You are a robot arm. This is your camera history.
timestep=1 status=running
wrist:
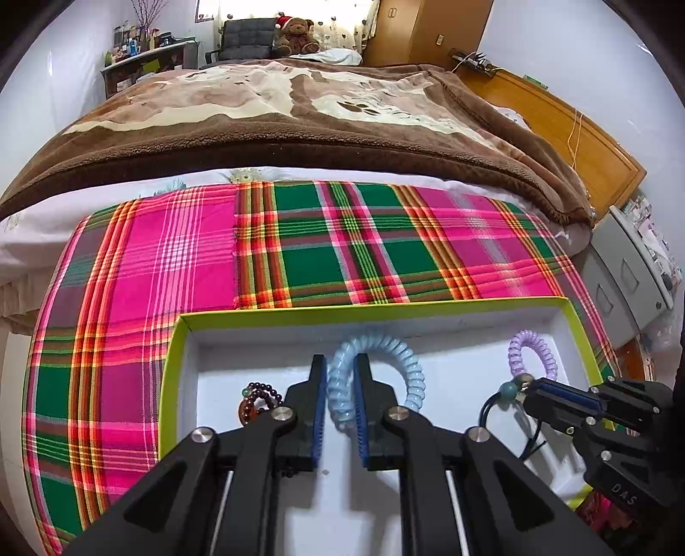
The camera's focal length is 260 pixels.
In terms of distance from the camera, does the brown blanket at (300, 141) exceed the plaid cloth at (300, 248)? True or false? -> true
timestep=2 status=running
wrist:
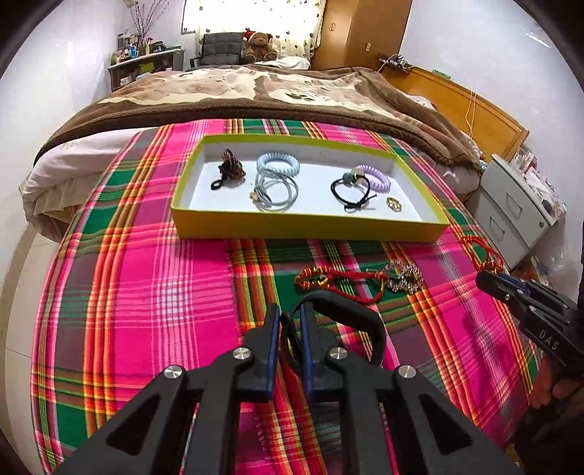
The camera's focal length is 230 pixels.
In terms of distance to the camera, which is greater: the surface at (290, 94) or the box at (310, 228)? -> surface at (290, 94)
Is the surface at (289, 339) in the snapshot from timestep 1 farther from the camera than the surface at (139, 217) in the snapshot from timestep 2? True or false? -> false
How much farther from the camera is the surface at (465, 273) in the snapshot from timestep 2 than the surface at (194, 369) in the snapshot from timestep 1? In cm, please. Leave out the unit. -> 9
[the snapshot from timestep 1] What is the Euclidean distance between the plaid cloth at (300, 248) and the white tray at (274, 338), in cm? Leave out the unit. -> 8
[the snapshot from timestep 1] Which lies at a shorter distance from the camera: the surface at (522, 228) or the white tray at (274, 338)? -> white tray at (274, 338)
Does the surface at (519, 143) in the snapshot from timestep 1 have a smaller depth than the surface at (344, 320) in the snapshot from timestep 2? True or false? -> false
